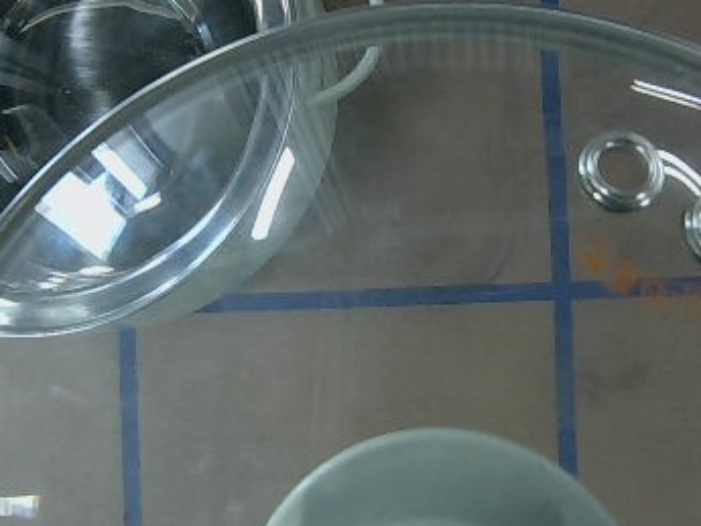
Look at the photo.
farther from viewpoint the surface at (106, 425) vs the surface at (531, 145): the surface at (531, 145)
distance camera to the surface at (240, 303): 20.1 inches
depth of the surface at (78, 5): 19.4 inches
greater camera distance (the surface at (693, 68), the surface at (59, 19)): the surface at (59, 19)
